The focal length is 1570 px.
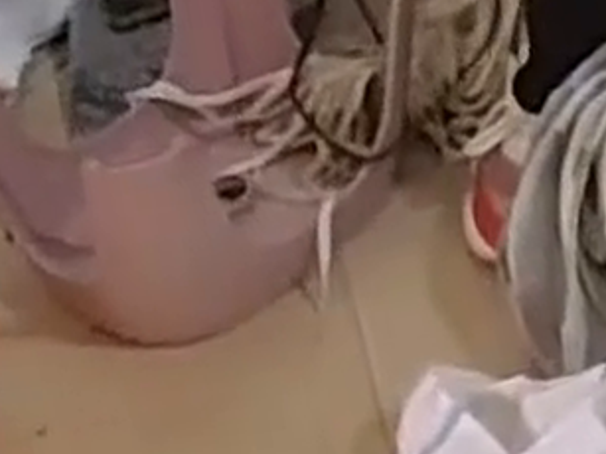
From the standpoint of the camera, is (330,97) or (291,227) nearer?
(291,227)

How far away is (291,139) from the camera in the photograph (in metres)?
1.211

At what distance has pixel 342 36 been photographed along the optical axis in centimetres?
132.7

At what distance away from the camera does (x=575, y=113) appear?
1.008 meters

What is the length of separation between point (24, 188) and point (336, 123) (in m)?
0.234

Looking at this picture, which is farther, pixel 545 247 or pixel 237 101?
pixel 237 101

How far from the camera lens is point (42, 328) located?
3.730ft

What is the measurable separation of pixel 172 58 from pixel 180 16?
3.3 cm

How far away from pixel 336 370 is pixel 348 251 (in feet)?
0.347

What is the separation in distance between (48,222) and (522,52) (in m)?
0.362

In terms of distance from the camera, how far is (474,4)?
3.755 feet

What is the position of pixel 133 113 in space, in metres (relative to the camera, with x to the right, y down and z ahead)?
(-0.132, -0.089, 1.241)

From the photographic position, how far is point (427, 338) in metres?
1.099

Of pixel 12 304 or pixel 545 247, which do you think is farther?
pixel 12 304

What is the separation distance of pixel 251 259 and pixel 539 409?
234 millimetres

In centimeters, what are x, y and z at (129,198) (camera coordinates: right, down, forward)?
(-10.6, -1.8, 98.0)

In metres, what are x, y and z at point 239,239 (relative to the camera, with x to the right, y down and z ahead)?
(-0.041, 0.008, 1.029)

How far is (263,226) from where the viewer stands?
40.93 inches

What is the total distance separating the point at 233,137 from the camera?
4.120ft

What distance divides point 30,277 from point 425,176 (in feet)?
0.989

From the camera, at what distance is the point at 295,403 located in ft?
3.439
